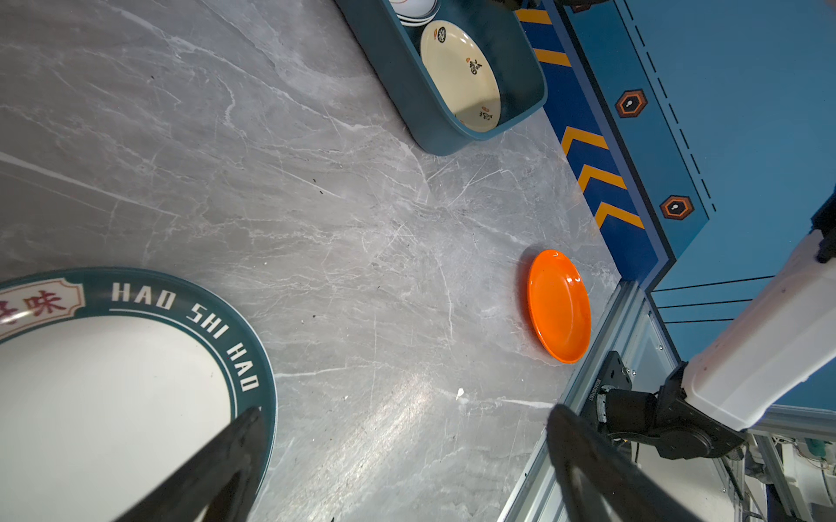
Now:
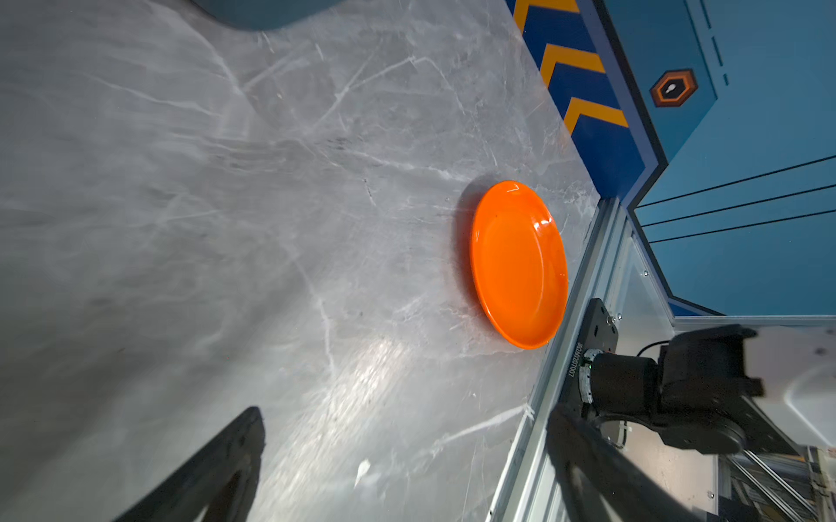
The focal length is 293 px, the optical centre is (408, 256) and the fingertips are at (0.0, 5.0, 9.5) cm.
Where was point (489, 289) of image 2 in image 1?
[538, 316]
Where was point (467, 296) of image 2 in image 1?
[522, 316]
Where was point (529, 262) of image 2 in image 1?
[564, 305]
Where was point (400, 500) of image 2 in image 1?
[477, 422]
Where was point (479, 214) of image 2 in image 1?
[533, 267]
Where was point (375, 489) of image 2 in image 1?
[465, 407]
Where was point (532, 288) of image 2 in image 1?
[565, 323]
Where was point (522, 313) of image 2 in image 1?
[557, 338]
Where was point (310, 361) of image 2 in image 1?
[442, 321]
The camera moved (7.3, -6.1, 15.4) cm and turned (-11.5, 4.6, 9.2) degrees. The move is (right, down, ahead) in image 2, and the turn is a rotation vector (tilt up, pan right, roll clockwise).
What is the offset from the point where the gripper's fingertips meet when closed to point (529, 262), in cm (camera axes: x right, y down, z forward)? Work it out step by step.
Match in image 1: (564, 305)
Lens distortion: small, but non-square pixels can throw off triangulation
Depth ≈ 30.6 cm
Right of the camera = (x − centre x) × depth ÷ focal length = (529 − 408) × 30.6 ÷ 293 = 12.6 cm
Down from the camera = (y − centre y) × depth ÷ focal length = (262 − 256) × 30.6 ÷ 293 = 0.6 cm
From the fingertips = (right, down, depth) − fingertips = (12.6, 0.6, 30.6) − (0.0, 5.0, 9.5) = (12.6, -4.4, 21.1) cm
If I closed now, would that point be between the fingertips? no
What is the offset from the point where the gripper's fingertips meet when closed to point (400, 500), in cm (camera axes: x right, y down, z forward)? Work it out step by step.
Match in image 1: (477, 422)
Lens distortion: small
Without the rotation = (477, 422) rotated by (11.5, -4.6, -9.2) degrees = (467, 340)
Disparity in y = 340 − 500 = -160 px
Pixels from centre = 340 − 256 = 84 px
Depth = (focal length × move down − pixels from centre × move ahead) ÷ disparity = (293 × (-6.1) − 84 × 15.4) ÷ (-160) = (-1787.3 − 1293.6) ÷ (-160) = -3080.9 ÷ (-160) = 19.3 cm
Right of the camera ≈ -0.5 cm
Down from the camera ≈ 15.1 cm
From the fingertips = (right, down, depth) − fingertips = (-0.5, 15.1, 19.3) − (0.0, 5.0, 9.5) = (-0.5, 10.1, 9.8) cm
If I closed now, would that point be between the fingertips? no
